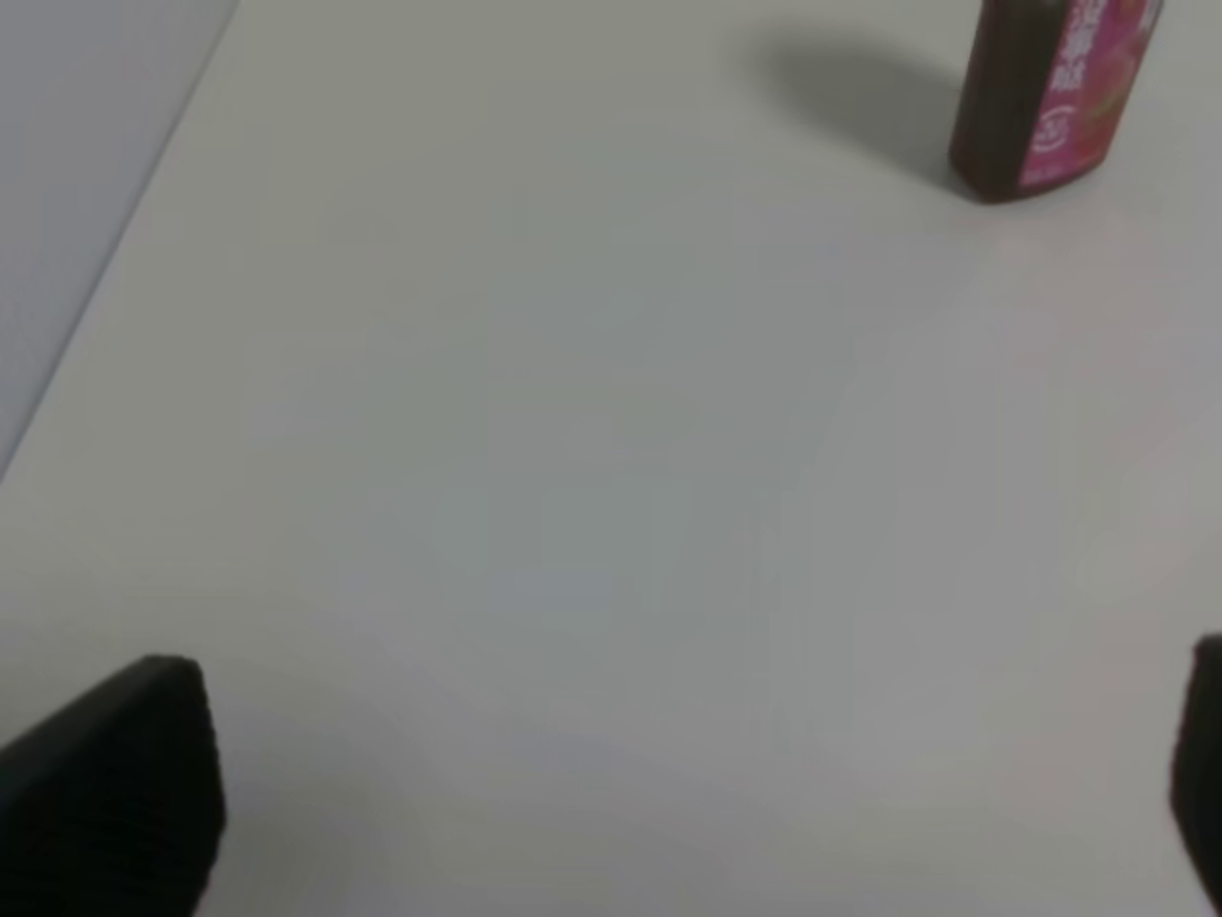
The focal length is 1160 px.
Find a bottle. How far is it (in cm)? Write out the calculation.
Pixel: (1054, 62)
Edge pixels: (969, 76), (1121, 112)
Size in the image = sqrt((1121 - 969)**2 + (112 - 76)**2) = 156 px
Actual size ~ 6.1 cm
Depth = focal length * actual size / size in the image = 1160 * 6.1 / 156 = 45.4 cm
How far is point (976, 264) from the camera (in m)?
0.468
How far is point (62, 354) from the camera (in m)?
0.464
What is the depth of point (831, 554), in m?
0.381
